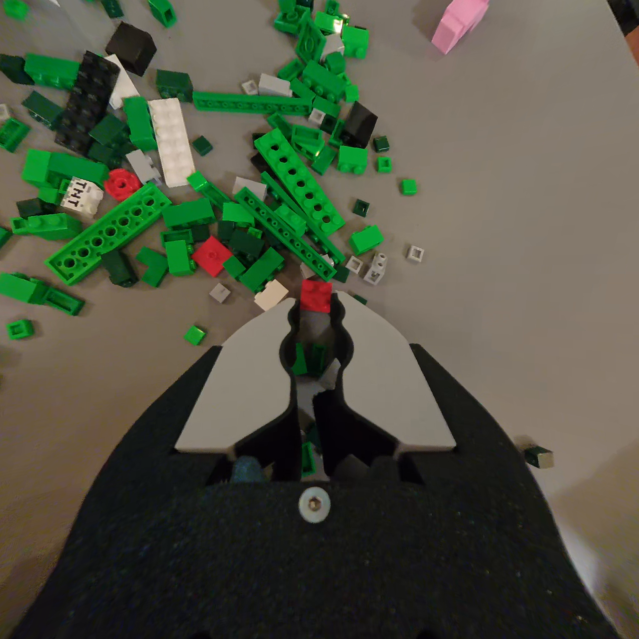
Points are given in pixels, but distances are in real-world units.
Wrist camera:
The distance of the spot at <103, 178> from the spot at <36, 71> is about 6.2 centimeters.
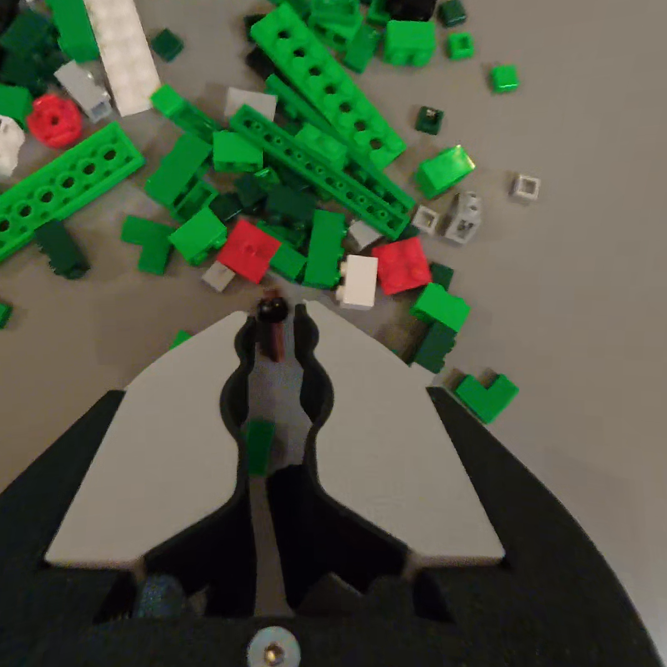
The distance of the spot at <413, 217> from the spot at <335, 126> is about 4.0 centimeters.
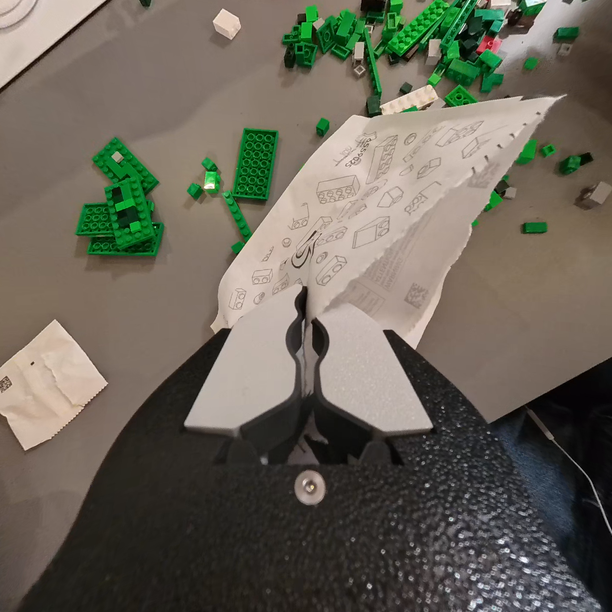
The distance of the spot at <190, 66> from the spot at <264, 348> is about 31.3 centimeters.
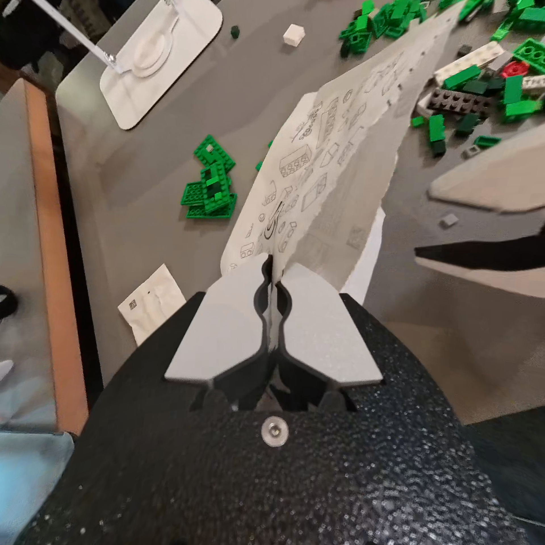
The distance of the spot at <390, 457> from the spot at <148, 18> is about 61.7 centimeters.
